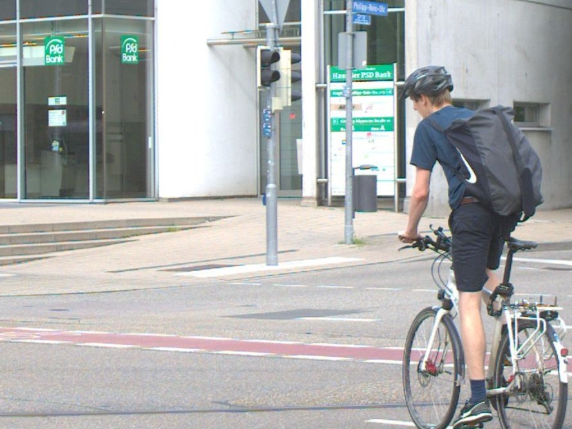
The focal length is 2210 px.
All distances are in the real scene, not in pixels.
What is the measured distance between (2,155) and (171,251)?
14191 millimetres

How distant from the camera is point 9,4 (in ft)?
141

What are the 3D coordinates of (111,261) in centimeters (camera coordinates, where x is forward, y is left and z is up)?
(3235, 257, -68)

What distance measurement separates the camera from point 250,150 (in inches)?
1733

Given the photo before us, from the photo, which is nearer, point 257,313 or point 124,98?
point 257,313

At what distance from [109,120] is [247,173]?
12.3 feet

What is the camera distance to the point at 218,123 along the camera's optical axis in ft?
142

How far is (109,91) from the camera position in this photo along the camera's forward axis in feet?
136

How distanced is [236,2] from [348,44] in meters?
3.00

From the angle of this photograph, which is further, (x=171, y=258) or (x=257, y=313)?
(x=171, y=258)

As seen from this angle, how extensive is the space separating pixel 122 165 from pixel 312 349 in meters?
23.4

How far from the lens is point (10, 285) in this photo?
2901 centimetres

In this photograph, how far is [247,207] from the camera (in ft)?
132

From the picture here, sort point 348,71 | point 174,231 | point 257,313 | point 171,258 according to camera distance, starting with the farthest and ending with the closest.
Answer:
point 348,71
point 174,231
point 171,258
point 257,313

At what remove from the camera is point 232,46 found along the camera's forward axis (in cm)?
4349

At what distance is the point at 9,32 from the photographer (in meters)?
43.3

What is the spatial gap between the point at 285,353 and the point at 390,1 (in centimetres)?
2406

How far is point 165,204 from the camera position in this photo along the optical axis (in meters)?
41.5

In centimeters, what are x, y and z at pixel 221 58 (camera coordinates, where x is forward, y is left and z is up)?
(4329, 125, 305)

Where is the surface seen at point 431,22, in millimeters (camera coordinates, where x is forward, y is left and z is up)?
(39970, -2620, 3428)

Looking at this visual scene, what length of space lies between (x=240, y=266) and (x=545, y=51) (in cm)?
1419

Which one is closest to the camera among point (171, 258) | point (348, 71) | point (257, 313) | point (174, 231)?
point (257, 313)
